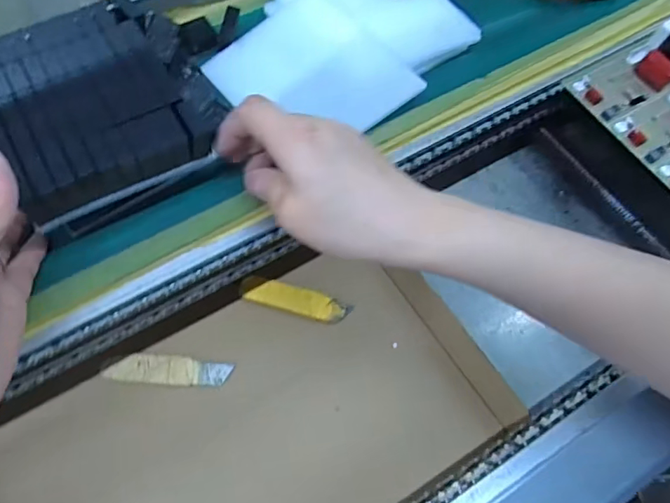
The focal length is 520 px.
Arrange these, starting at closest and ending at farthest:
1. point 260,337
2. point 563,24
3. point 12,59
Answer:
point 12,59
point 260,337
point 563,24

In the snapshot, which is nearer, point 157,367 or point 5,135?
point 5,135

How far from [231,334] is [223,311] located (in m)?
0.02

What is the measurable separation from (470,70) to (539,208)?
16.7 cm

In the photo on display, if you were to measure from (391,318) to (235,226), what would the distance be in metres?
0.16

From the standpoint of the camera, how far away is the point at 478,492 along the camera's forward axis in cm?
28.6

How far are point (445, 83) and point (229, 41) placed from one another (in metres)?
0.17

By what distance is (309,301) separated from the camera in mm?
426

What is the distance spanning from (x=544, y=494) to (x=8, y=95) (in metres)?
0.37

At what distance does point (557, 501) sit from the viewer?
0.28 m

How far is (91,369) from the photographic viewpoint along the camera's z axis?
0.38 meters

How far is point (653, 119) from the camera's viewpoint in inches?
17.17

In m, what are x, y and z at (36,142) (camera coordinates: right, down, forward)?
(-0.164, -0.060, 0.267)

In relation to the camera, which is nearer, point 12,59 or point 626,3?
point 12,59

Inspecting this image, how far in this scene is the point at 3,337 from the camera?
0.754ft

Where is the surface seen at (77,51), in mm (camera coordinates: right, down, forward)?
(-158, -122, 301)

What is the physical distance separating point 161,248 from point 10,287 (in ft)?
0.29

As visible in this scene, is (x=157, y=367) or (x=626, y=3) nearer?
(x=157, y=367)

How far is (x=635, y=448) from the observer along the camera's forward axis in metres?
0.30

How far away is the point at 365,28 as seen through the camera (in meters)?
0.39

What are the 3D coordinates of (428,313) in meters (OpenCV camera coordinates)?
(0.073, 0.050, 0.427)

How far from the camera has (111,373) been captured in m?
0.38

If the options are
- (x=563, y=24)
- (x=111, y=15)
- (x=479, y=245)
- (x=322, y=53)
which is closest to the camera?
(x=479, y=245)
